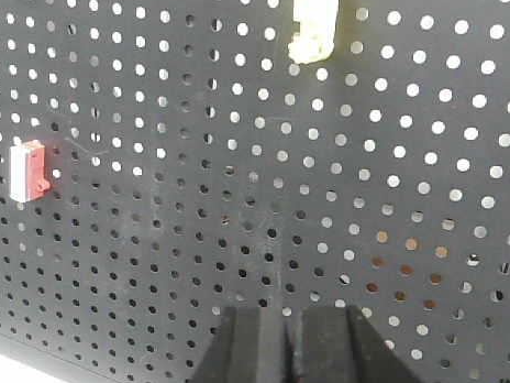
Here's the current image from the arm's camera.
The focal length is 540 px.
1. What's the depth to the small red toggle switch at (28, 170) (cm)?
36.2 cm
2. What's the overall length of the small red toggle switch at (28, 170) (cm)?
4.0 cm
